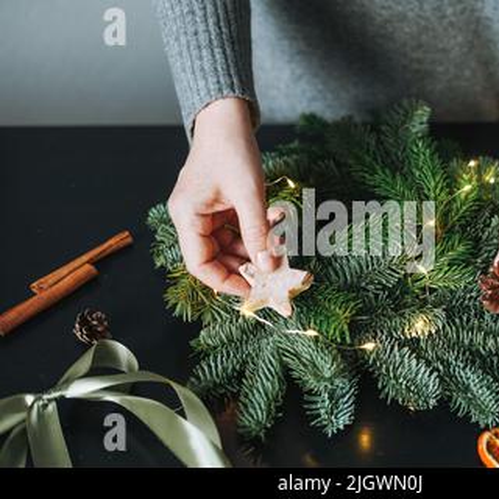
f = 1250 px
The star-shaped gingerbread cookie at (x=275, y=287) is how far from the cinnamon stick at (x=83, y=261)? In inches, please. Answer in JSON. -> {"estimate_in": 8.8}
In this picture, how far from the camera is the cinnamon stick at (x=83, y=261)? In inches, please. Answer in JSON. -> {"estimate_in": 44.2}
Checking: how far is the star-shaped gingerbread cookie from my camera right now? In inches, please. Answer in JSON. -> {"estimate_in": 39.0}
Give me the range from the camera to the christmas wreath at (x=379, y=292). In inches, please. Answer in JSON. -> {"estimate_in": 40.7}
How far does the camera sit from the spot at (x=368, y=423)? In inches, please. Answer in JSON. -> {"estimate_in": 39.3}
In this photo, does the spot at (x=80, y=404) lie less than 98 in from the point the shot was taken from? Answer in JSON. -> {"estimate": true}
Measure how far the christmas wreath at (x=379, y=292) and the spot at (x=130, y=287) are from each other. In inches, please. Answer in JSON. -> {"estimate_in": 9.2}
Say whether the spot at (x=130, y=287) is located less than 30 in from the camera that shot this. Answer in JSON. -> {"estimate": false}
